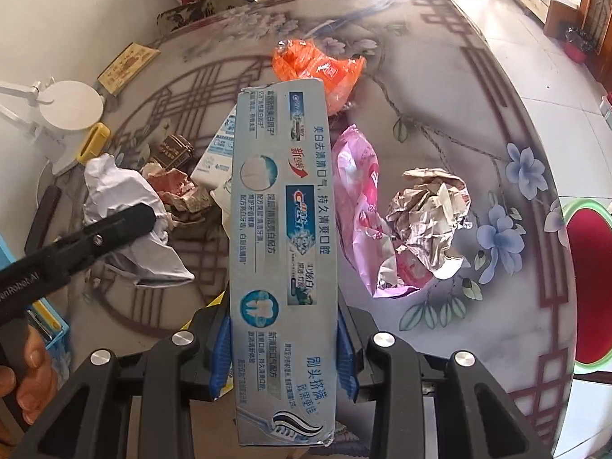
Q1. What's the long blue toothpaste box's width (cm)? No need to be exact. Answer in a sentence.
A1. My estimate is 4 cm.

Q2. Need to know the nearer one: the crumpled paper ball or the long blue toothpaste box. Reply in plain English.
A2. The long blue toothpaste box, by the look of it.

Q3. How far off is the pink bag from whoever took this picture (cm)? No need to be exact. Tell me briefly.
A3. Close to 20 cm.

